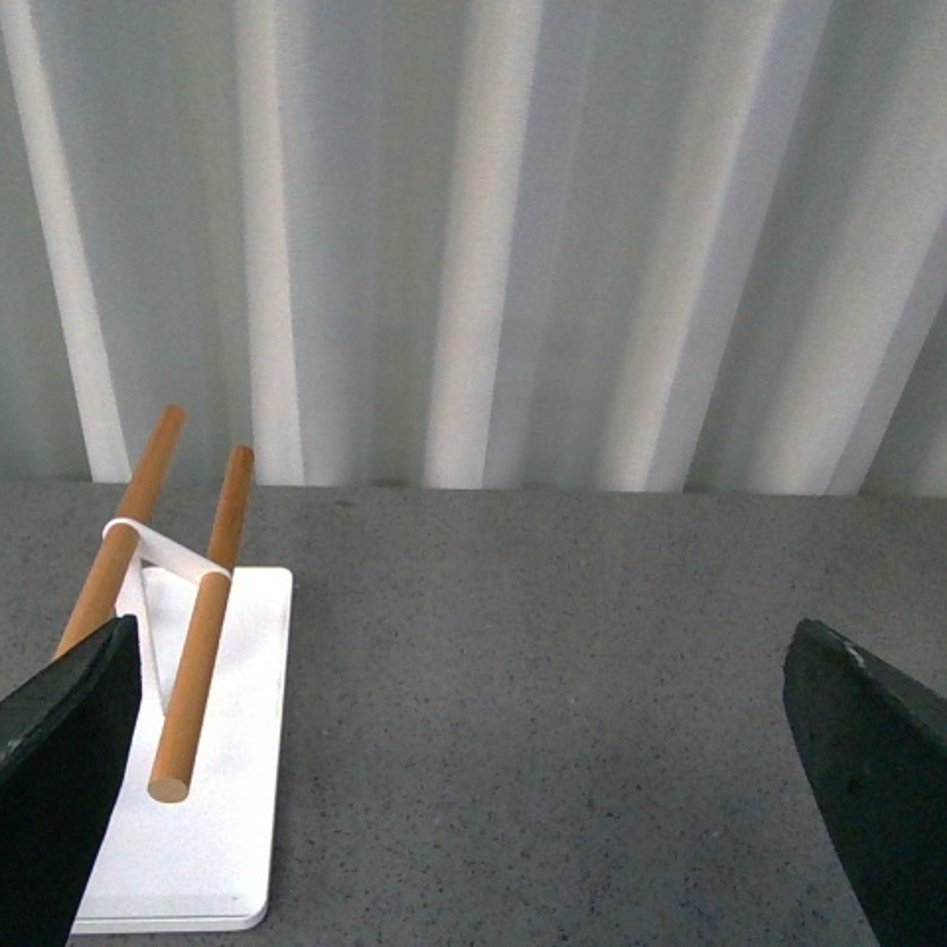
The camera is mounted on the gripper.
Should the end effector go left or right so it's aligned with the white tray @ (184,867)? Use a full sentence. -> To reach the white tray @ (184,867), the hand has to go left.
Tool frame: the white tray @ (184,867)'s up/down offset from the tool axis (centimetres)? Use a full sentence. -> Measured in the wrist cam image, the white tray @ (184,867)'s vertical distance from the end effector's aim line is 27.2 cm down.
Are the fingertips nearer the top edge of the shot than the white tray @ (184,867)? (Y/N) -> Y.
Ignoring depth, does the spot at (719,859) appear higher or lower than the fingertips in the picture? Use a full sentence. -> In the picture, the spot at (719,859) appears lower than the fingertips.
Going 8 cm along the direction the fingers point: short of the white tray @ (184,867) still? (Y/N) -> Y
